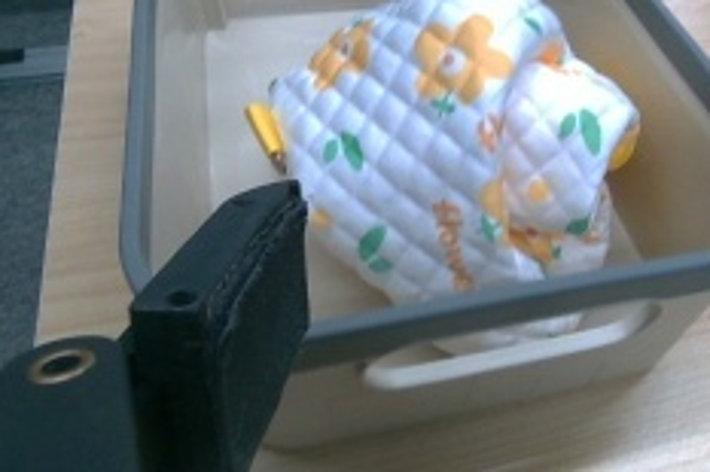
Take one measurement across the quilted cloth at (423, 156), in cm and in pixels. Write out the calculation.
Physical size ~ 10.5 cm
Opposite edges: (326, 242), (562, 35)
Apparent size = sqrt((562 - 326)**2 + (242 - 35)**2) = 314 px
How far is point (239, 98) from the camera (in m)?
0.323
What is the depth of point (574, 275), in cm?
16.8
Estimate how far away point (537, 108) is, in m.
0.204
